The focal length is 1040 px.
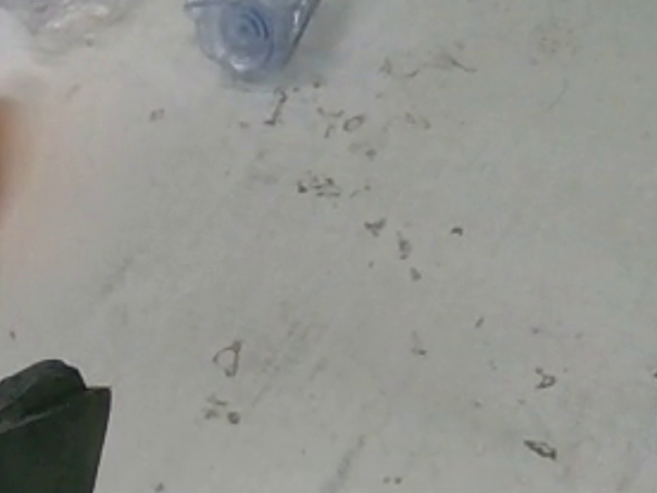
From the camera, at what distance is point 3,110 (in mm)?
518

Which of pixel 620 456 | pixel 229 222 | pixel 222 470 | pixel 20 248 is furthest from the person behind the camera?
pixel 20 248

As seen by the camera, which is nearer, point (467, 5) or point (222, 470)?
point (222, 470)

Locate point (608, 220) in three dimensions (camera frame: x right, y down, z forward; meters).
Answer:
(0.098, -0.009, 0.354)

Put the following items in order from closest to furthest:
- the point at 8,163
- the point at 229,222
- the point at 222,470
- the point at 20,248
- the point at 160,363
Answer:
the point at 222,470 → the point at 160,363 → the point at 229,222 → the point at 20,248 → the point at 8,163

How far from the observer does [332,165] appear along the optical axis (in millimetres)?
416

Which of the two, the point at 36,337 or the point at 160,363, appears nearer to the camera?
the point at 160,363

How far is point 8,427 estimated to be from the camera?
4.64 inches

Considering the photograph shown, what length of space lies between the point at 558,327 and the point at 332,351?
80 millimetres

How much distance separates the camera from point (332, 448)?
1.125ft

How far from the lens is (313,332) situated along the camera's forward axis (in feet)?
1.221

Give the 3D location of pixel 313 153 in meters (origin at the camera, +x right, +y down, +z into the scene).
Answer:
(-0.006, -0.038, 0.424)

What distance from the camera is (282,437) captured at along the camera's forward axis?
0.352 meters

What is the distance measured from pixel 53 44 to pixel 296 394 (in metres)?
0.265

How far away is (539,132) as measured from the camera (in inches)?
15.26

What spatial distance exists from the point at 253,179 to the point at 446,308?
111mm

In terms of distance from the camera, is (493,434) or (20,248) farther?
(20,248)

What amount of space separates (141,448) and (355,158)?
0.138 metres

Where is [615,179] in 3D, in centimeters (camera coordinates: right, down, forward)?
(10.2, -2.4, 36.2)

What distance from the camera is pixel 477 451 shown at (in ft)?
1.059

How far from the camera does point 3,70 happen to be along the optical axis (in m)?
0.537

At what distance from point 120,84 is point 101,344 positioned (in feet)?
0.477

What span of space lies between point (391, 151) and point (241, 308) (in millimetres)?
85
